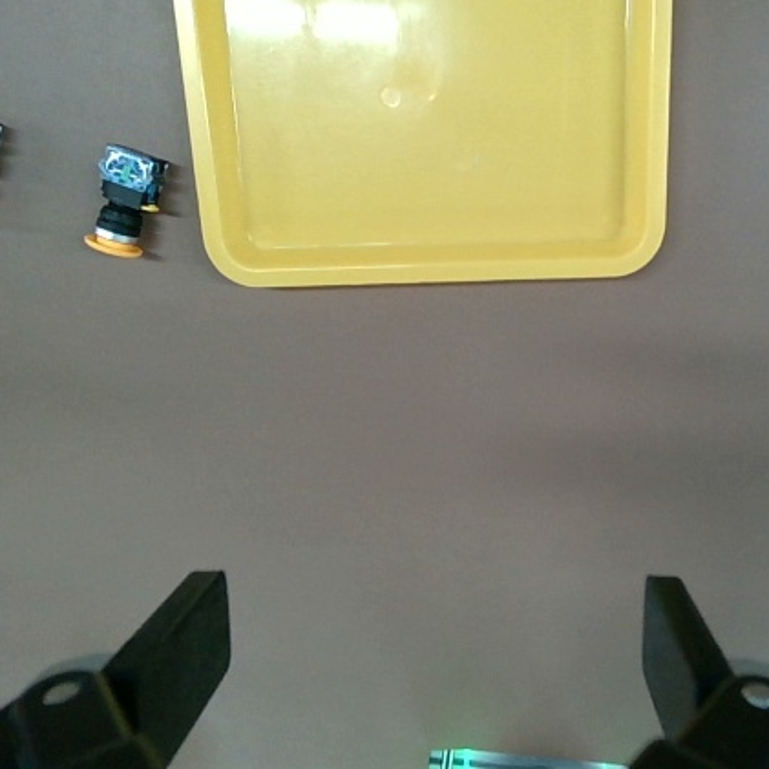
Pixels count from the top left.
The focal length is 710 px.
the yellow tray located at 426,73 forward offset from the gripper tips along the approach axis: 37.1 centimetres.
the yellow tray located at 426,73 above/below tool axis (wrist cam): Up 20.5 centimetres.
the yellow tray located at 426,73 left/right of gripper: Left.
